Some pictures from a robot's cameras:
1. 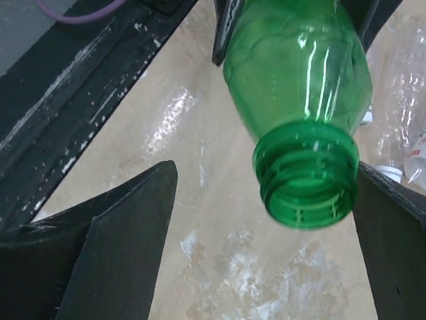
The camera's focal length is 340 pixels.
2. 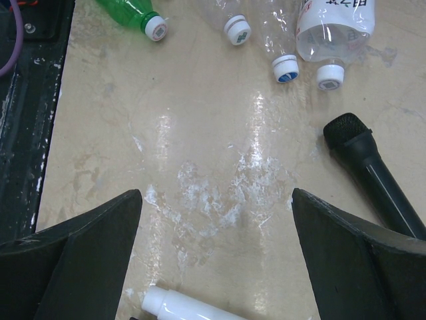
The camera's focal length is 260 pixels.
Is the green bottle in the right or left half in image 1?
right

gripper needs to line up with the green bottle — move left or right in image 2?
left

